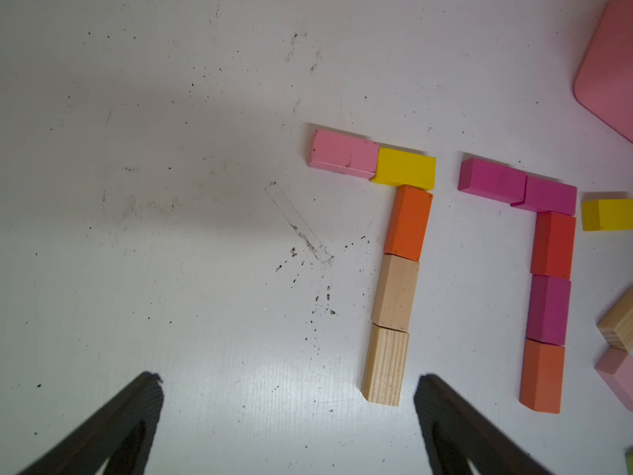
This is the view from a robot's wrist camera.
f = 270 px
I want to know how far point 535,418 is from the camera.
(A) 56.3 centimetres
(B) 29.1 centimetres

B

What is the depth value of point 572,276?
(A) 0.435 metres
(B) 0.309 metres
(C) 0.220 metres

B

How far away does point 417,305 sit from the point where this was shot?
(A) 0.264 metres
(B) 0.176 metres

A

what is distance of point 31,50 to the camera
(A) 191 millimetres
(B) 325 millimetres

A

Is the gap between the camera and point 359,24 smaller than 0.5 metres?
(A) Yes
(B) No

A

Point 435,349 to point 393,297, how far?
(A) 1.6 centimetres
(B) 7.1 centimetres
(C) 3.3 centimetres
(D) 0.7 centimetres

B

